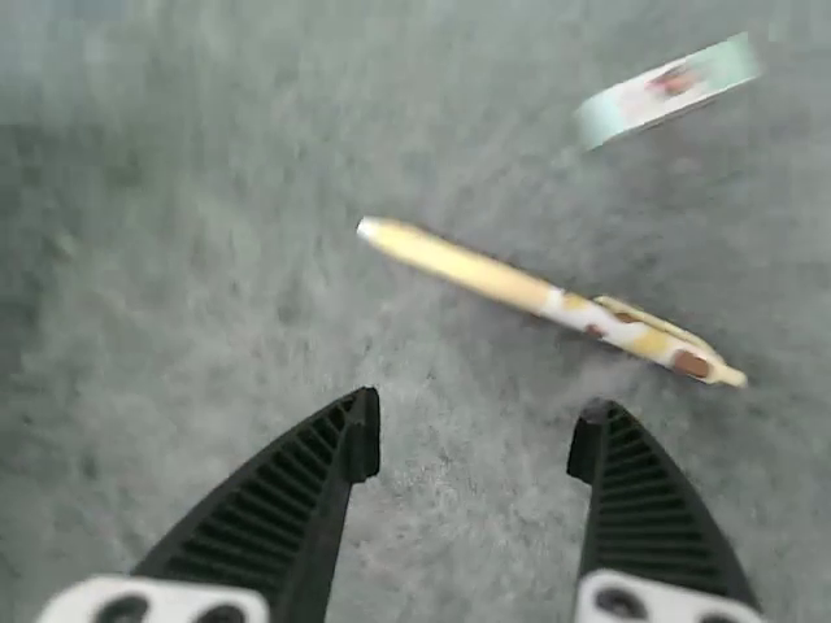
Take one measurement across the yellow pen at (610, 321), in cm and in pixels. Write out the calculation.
Real span ≈ 15.1 cm
Endpoints: (360, 222), (746, 375)
Span in the image = √((746 - 360)² + (375 - 222)²) = 415 px
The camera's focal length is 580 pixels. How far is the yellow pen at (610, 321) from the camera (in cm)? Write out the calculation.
Distance from the camera = focal length · real span / span in the image = 580 · 15.1 / 415 = 21.1 cm
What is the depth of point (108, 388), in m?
0.194
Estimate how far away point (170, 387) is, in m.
0.196
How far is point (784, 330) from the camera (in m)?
0.219
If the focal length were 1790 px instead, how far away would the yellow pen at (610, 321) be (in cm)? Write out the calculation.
Distance from the camera = focal length · real span / span in the image = 1790 · 15.1 / 415 = 65.1 cm
